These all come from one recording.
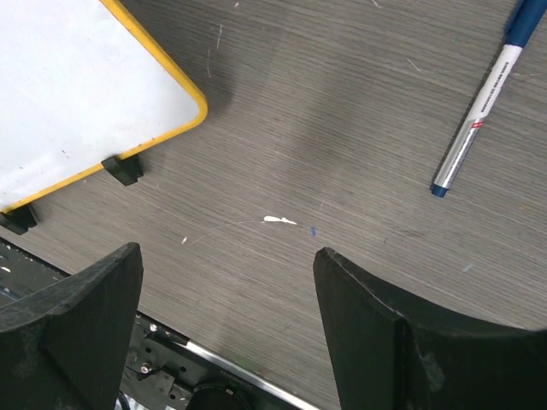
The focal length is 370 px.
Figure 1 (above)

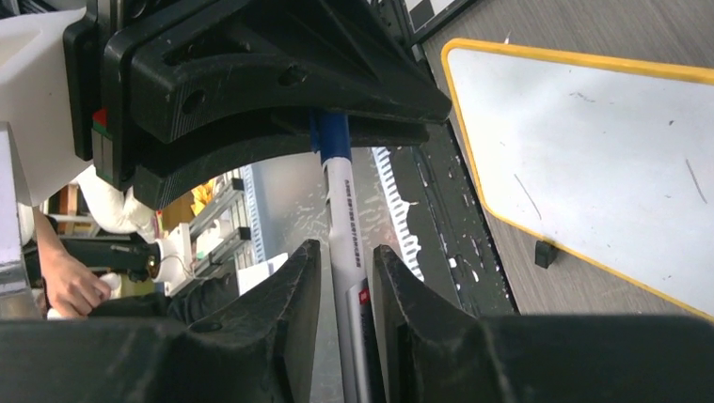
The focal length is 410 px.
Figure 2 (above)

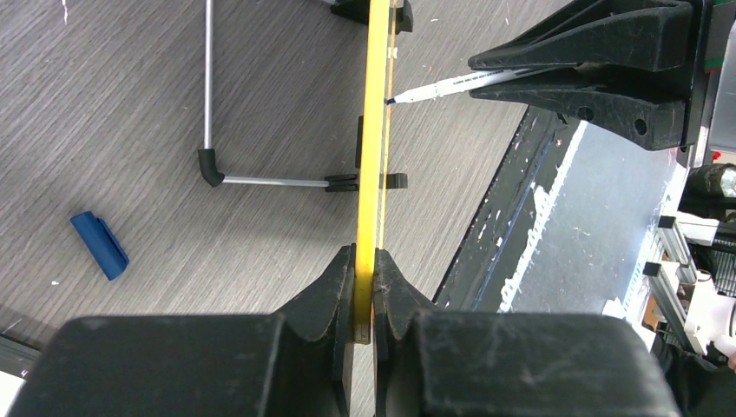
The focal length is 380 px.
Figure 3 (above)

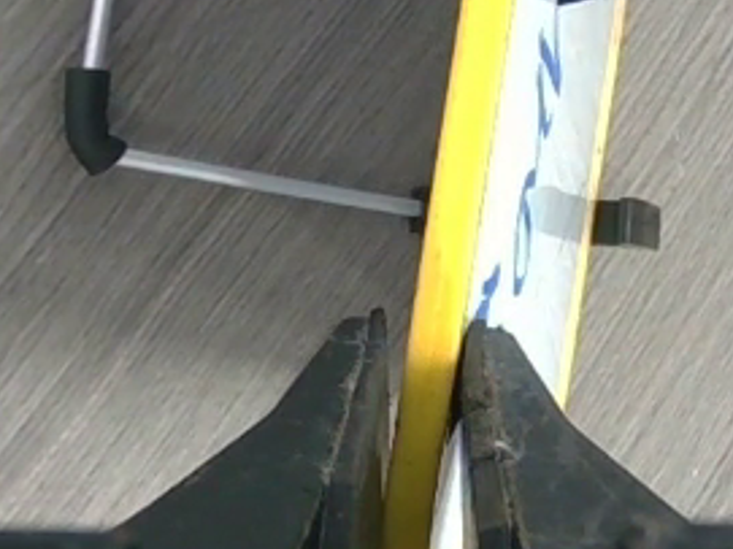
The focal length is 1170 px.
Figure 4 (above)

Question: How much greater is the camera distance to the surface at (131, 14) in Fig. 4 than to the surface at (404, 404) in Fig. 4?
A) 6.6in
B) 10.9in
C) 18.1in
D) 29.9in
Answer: A) 6.6in

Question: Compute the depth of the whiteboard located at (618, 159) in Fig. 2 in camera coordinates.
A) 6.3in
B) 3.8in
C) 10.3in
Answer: C) 10.3in

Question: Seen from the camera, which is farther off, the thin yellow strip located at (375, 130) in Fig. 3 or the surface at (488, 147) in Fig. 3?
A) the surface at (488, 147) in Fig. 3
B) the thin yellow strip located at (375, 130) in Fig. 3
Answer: A) the surface at (488, 147) in Fig. 3

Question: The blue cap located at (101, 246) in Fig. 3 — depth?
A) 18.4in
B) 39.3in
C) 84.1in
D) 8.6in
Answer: D) 8.6in

